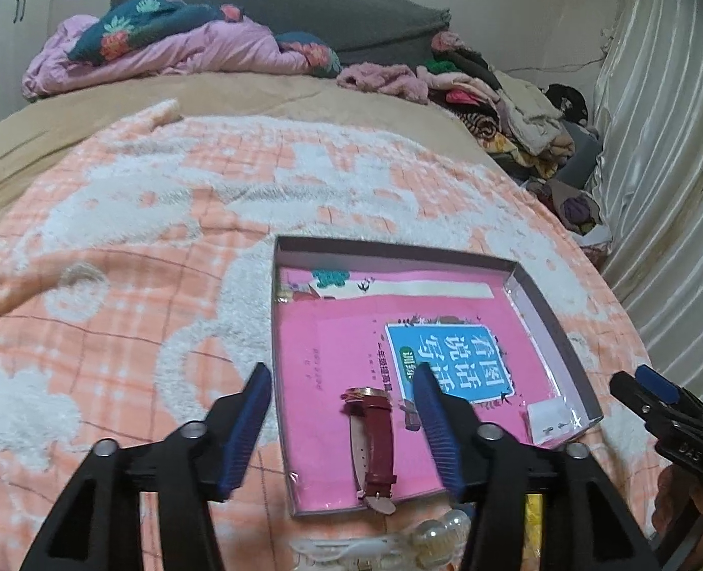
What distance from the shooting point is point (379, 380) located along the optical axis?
0.240 meters

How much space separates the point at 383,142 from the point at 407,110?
53.2 centimetres

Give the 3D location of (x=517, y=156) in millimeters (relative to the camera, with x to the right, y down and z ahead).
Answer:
(907, -703, 1440)

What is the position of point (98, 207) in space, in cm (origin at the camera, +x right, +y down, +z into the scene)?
(-31.3, -10.1, 28.9)

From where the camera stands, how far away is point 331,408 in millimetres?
214

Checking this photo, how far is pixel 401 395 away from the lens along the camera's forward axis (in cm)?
23.4

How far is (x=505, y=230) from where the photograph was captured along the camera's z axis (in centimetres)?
51.6

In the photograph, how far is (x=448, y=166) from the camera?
64.1 cm

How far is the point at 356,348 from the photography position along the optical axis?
10.04 inches

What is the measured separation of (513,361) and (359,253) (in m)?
0.198

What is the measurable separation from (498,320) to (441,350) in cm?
10.6

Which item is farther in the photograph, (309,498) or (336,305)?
(336,305)

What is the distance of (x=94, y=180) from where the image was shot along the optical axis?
0.322 m

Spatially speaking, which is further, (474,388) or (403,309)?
(403,309)

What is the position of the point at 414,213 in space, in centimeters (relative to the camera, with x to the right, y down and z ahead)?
(9.4, -10.8, 45.6)

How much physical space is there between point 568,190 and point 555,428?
5.235ft

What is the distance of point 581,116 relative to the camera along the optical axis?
4.575ft

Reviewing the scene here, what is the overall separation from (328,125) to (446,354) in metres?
0.581

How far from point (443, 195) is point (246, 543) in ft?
1.854

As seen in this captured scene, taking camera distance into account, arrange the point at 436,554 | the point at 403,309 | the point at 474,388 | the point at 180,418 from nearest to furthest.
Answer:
the point at 436,554 → the point at 180,418 → the point at 474,388 → the point at 403,309

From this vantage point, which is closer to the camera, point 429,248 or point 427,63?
point 429,248

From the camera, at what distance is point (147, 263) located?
0.782ft

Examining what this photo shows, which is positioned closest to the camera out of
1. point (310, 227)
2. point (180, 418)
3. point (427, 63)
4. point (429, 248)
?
point (180, 418)
